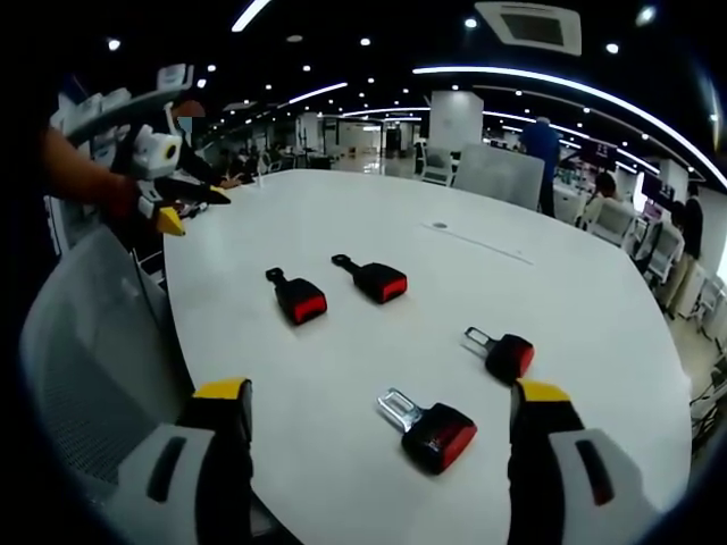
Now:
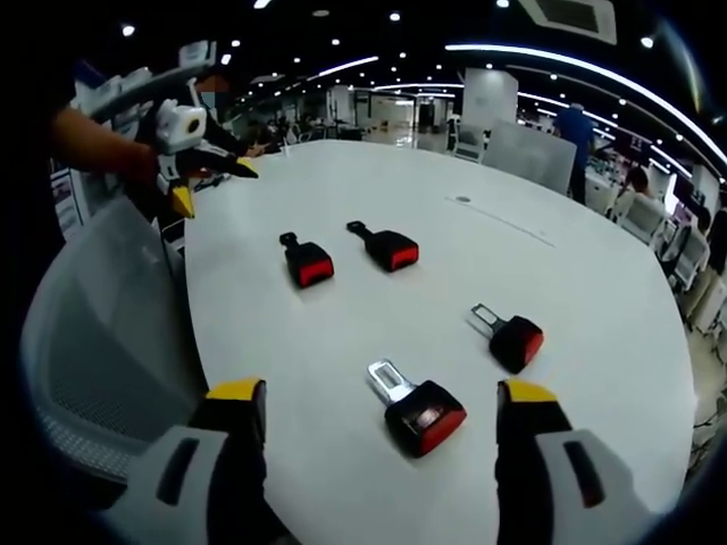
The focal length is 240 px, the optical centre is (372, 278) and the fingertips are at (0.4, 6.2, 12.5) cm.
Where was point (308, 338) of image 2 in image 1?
[311, 375]
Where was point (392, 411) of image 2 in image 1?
[408, 436]
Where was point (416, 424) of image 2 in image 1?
[436, 442]
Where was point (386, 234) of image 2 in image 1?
[374, 267]
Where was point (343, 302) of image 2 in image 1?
[339, 337]
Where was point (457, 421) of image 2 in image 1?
[469, 437]
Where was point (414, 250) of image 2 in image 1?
[402, 281]
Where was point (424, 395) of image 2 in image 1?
[436, 417]
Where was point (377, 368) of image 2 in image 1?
[386, 398]
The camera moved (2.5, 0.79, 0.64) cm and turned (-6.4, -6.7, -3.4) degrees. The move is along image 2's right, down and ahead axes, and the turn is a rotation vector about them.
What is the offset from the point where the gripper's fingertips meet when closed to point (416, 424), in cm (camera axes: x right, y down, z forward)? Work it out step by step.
Match in image 1: (436, 442)
Lens distortion: too large to triangulate
Estimated depth ≈ 13.9 cm
Right of the camera ≈ 3.0 cm
Down from the camera ≈ 9.9 cm
Offset = (right, down, depth) - fingertips = (3.0, 9.9, 13.9) - (0.4, 6.2, 12.5) = (2.6, 3.7, 1.4) cm
Between the fingers? no
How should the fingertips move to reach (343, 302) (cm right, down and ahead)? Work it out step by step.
Match in image 1: (339, 337)
Lens distortion: small
Without the rotation = (339, 337) rotated by (6.4, 6.7, 3.4) degrees = (365, 308)
Shift in x = 365 - 343 = 22 px
Pixels from centre = 365 - 372 = -7 px
Depth = (focal length × move right - pixels from centre × move ahead) / shift = (240 × 2.5 - (-7) × 0.64) / 22 = (600 - (-4.48)) / 22 = 604.48 / 22 = 27.5 cm
Right of the camera = (x - centre x) × depth / focal length = (343 - 372) × 27.5 / 240 = -3.3 cm
Down from the camera = (y - centre y) × depth / focal length = (302 - 278) × 27.5 / 240 = 2.8 cm
Offset = (right, down, depth) - fingertips = (-3.3, 2.8, 27.5) - (0.4, 6.2, 12.5) = (-3.7, -3.4, 15.0) cm
Between the fingers? no
